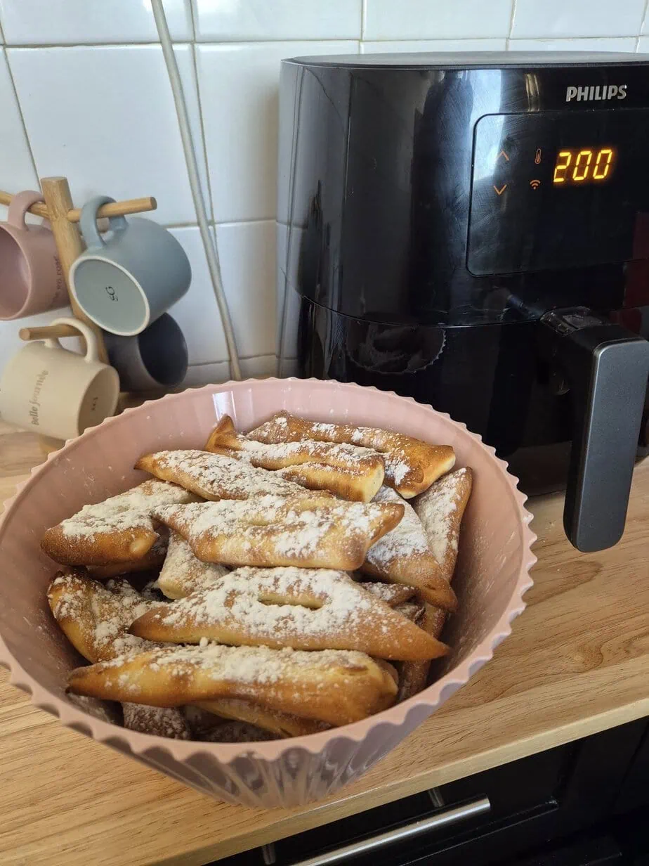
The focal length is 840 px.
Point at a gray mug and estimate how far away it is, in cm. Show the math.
Location: (127, 272)
Edge pixels: (97, 196), (148, 324)
Span in the image = sqrt((148 - 97)^2 + (324 - 196)^2) = 138 px
Physical span ≈ 9.7 cm
Depth = focal length * physical span / span in the image = 840 * 9.7 / 138 = 59.0 cm
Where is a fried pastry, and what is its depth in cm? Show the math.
Location: (247, 680)
Edge pixels: (71, 672), (395, 685)
Span in the image = sqrt((395 - 71)^2 + (685 - 672)^2) = 324 px
Physical span ≈ 14.4 cm
Depth = focal length * physical span / span in the image = 840 * 14.4 / 324 = 37.3 cm
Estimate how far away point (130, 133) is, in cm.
61.8
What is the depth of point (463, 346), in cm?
50.0
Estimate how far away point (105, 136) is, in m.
0.613
